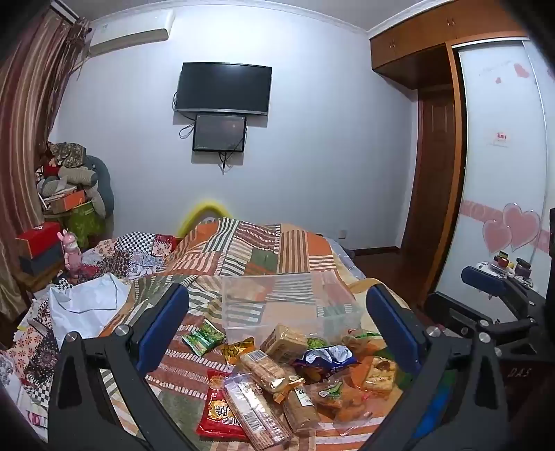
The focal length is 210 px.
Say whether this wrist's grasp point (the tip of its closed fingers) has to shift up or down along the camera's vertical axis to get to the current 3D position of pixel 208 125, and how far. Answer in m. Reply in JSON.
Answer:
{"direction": "up", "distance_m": 0.756}

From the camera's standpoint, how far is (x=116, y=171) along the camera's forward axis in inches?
52.47

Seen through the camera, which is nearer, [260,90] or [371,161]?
[260,90]

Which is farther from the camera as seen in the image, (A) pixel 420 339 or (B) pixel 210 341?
(B) pixel 210 341

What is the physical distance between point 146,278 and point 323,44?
2.198 m

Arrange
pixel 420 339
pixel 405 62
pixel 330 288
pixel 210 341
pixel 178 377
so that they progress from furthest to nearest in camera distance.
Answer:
pixel 405 62
pixel 330 288
pixel 210 341
pixel 178 377
pixel 420 339

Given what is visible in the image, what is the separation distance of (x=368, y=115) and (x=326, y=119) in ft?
1.637

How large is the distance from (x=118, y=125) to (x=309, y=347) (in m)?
1.911

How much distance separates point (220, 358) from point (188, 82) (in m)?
1.700

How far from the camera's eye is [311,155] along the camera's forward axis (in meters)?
1.737

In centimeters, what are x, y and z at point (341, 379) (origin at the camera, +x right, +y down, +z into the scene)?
(8.7, 21.6, 22.9)

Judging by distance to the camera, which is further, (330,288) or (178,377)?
(330,288)

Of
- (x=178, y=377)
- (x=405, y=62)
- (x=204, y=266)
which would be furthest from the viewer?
(x=405, y=62)

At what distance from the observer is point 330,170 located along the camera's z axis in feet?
5.984

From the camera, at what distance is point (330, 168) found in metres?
1.816

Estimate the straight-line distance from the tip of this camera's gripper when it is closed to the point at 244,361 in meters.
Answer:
0.207

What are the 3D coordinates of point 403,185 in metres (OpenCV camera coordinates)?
(1.427, -0.438, 2.101)

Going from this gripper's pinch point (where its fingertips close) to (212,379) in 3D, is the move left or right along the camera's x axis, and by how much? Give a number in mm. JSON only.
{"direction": "left", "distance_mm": 92}

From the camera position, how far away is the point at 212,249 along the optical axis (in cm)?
73.5

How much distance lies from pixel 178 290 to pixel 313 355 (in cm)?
25.9

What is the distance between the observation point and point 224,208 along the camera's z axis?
168.3 cm

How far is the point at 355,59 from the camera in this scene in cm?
153.8

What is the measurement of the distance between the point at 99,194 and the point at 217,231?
116.7cm

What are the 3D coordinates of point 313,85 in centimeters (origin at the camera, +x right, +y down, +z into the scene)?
(30.8, -120.3, 154.5)

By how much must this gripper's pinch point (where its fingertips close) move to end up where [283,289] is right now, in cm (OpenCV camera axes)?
(1.2, 11.6, 35.2)

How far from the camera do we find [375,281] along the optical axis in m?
0.550

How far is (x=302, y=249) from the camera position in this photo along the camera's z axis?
87.4 centimetres
